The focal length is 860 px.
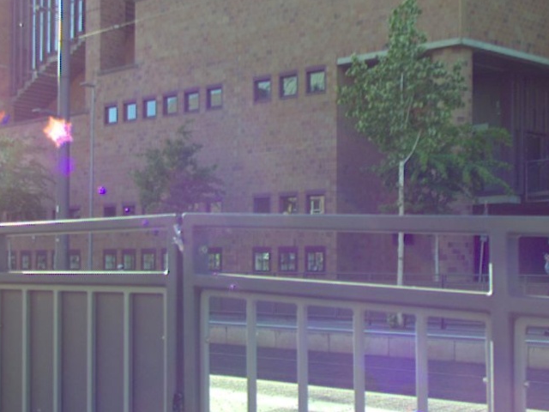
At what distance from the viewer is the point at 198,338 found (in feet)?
47.9

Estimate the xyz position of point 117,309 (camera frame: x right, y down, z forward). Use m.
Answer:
(-3.71, 2.36, 19.71)

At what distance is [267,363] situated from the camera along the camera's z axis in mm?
11627

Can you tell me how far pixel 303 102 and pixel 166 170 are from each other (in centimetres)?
571

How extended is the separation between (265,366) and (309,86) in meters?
21.4

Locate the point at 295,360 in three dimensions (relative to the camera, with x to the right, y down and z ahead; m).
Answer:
(0.29, 2.20, 12.54)

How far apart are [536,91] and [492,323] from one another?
2069 cm

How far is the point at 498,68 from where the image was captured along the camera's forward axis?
3168cm

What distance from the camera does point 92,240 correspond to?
34459 millimetres

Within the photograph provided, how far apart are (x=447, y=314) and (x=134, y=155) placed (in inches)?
939

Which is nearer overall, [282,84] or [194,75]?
[282,84]

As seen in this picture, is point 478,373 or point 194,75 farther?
point 194,75

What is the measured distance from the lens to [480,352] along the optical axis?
1178 centimetres

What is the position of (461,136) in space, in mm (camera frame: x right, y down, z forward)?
(6007, -2157, 28739)

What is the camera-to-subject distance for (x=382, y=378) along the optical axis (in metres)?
10.4

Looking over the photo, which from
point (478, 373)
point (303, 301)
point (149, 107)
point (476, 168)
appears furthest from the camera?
point (149, 107)

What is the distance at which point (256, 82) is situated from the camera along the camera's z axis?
1308 inches

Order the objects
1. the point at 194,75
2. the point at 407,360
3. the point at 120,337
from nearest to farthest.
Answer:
the point at 407,360, the point at 120,337, the point at 194,75

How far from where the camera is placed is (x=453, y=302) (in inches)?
599

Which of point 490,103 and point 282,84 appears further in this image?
point 490,103

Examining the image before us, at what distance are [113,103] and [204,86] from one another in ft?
17.4

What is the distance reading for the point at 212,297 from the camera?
1817cm

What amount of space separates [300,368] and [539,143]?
95.3 ft
